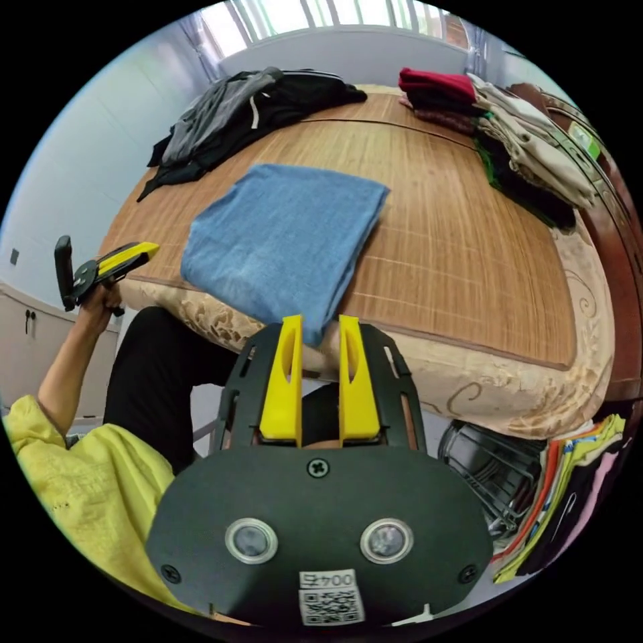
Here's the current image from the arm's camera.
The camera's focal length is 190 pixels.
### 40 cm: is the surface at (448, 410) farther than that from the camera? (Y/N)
N

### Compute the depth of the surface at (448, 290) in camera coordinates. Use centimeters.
approximately 23.2 cm

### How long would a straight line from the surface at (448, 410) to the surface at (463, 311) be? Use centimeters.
approximately 17.6 cm

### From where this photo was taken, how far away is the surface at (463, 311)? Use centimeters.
approximately 22.2 cm

